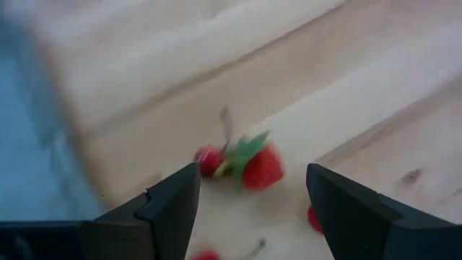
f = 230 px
Measured along the approach axis, the fingertips are short of the strawberry at (260, 167) by 29 mm.
From the end effector fingertips to the small red berry at (207, 159) it is 46 mm.
To line the gripper up with the strawberry at (260, 167), it needs to move 7 mm to the right.
